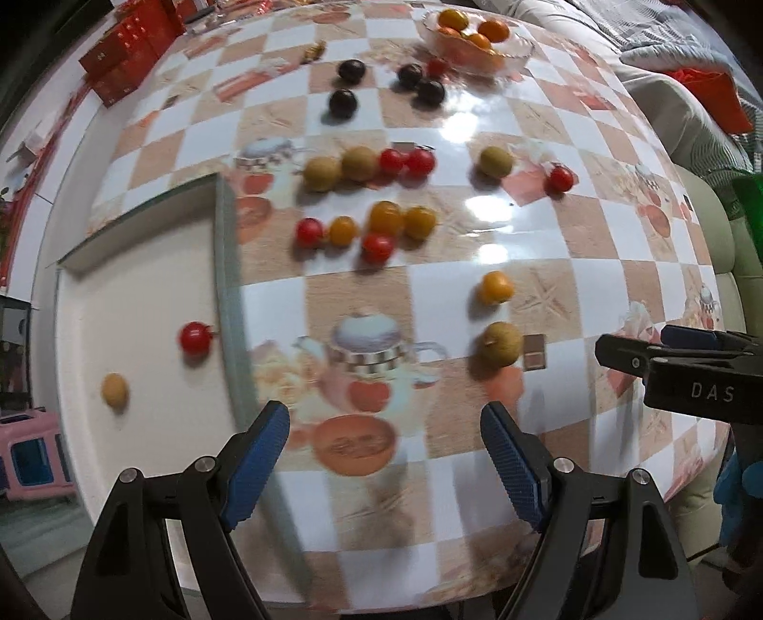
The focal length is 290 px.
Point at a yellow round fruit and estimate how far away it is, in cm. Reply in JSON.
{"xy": [419, 218], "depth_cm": 17.7}
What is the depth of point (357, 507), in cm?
16.7
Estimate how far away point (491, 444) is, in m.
0.100
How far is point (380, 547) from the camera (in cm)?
16.1
